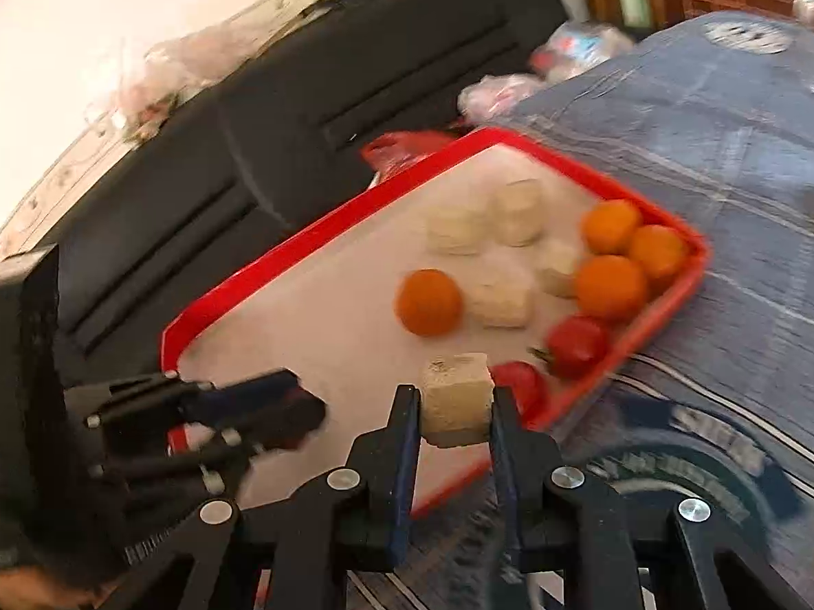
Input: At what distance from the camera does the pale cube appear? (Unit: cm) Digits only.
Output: 11.6
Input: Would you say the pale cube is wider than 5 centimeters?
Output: No.
